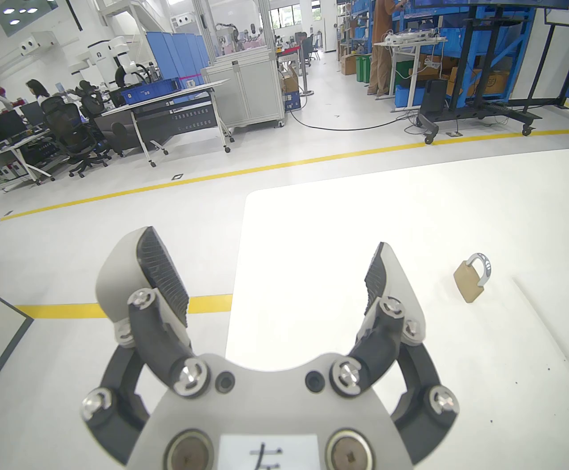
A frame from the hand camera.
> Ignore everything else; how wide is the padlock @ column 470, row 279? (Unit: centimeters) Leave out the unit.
3.8
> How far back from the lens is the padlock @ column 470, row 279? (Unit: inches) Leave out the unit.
10.1
